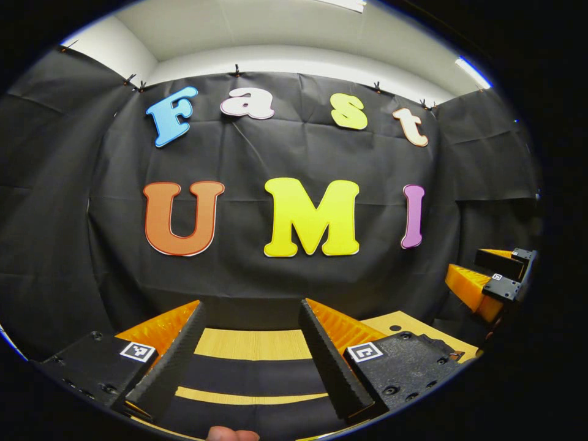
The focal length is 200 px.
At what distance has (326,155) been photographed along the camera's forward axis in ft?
2.388

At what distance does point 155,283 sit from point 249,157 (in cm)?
62.5

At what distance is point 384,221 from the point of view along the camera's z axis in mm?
749

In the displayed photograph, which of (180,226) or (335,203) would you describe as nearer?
(180,226)

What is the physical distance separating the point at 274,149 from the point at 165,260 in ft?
1.987

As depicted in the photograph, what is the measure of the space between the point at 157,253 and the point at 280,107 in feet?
2.728

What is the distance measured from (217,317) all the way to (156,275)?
0.283m

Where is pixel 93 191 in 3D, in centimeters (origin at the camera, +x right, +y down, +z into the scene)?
(-78.8, -14.6, 46.4)

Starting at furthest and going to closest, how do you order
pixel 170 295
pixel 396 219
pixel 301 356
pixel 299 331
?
pixel 396 219
pixel 299 331
pixel 170 295
pixel 301 356

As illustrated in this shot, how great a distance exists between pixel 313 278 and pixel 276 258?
15.9 cm

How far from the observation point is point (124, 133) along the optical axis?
535mm

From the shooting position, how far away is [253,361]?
0.430 m

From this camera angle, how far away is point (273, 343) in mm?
551

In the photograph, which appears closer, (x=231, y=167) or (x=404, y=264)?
(x=231, y=167)

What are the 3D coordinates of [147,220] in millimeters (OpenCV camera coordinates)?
(-516, -4, 558)

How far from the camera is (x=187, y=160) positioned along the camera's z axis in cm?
61.6

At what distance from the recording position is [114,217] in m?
0.501

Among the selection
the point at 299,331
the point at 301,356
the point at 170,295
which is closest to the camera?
the point at 301,356

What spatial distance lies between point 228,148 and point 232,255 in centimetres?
43.9

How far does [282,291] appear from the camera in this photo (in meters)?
0.642

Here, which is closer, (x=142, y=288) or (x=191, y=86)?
(x=142, y=288)

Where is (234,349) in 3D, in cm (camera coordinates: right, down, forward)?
(-16.9, 47.3, 48.1)

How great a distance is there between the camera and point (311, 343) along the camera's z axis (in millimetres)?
103
